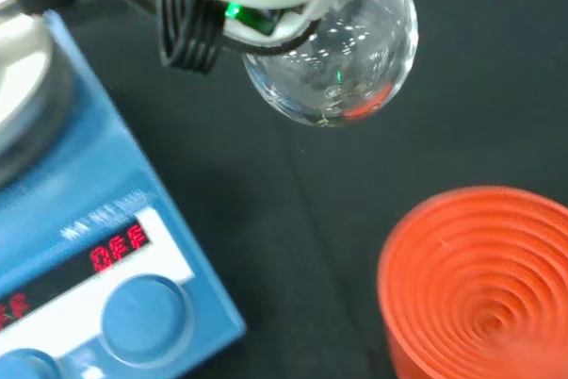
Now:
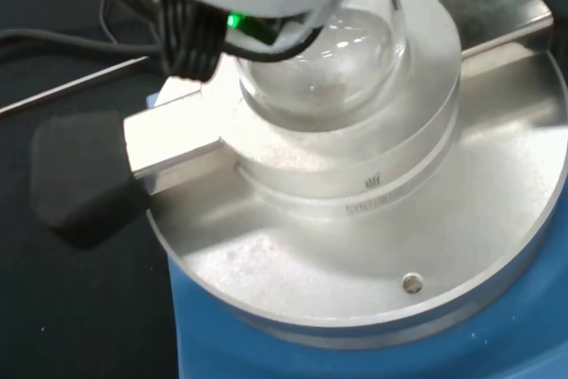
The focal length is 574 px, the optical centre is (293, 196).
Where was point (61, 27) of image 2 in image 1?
out of view
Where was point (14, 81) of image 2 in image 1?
out of view
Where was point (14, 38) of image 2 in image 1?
out of view
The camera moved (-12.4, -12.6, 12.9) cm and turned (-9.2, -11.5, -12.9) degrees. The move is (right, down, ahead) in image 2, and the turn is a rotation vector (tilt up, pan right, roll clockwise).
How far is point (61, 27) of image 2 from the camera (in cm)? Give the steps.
Same point in image 1: out of view, so can't triangulate
Depth by eye ≈ 35.9 cm
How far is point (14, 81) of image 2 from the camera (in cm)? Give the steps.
Same point in image 1: out of view, so can't triangulate
Depth by eye ≈ 34.2 cm
